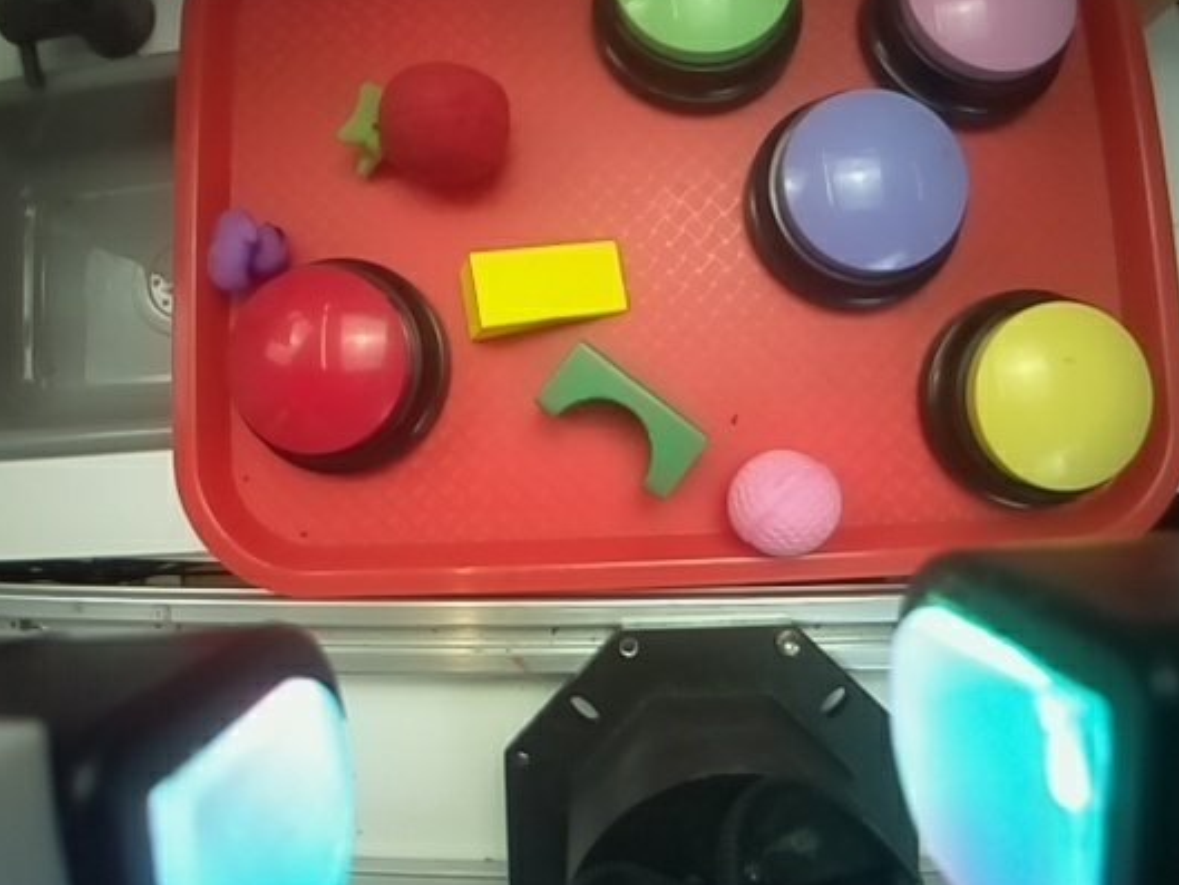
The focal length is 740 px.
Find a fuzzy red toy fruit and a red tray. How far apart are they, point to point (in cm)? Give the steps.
Fuzzy red toy fruit: pixel (444, 128), depth ~ 28.1 cm
Red tray: pixel (223, 43), depth ~ 30.7 cm
Difference across the image ~ 11.7 cm
Depth difference = 30.7 - 28.1 = 2.6 cm
Total distance = sqrt(difference across the image**2 + depth difference**2) = sqrt(11.7**2 + 2.6**2) = 12.0 cm
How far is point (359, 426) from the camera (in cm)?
28.2
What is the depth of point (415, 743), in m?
0.31
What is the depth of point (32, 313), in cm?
32.3
